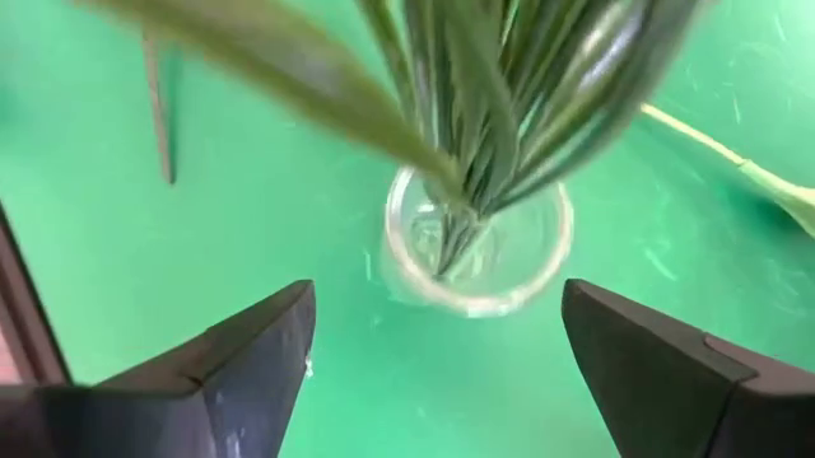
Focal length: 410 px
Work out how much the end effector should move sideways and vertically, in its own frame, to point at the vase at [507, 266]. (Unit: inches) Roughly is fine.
Move the gripper 2 inches right and 2 inches down.
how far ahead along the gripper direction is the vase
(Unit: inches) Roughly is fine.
5 inches along the approach axis.
